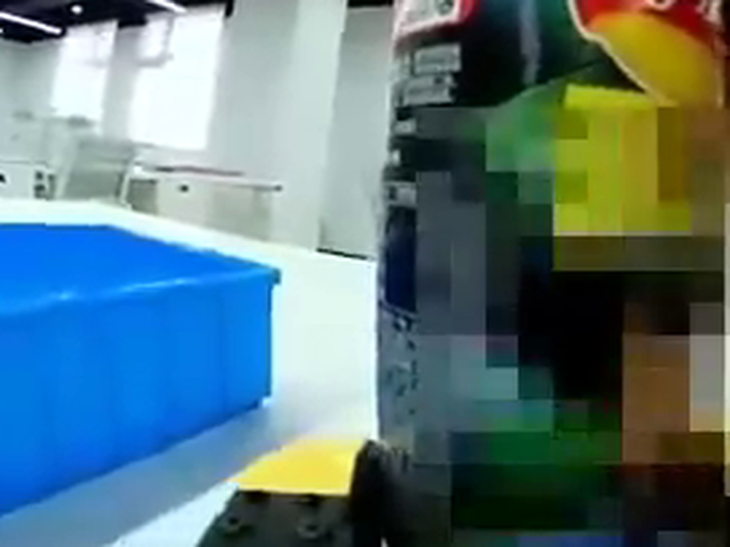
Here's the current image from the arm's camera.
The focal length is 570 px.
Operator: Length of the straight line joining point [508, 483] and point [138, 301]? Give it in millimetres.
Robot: 193 mm
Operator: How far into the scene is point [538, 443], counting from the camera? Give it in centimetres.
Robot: 7.5 cm
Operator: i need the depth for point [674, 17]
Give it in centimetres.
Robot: 6.7 cm
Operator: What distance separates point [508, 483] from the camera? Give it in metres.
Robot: 0.077 m
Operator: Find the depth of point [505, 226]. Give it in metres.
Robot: 0.076 m
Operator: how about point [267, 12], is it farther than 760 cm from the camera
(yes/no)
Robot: no
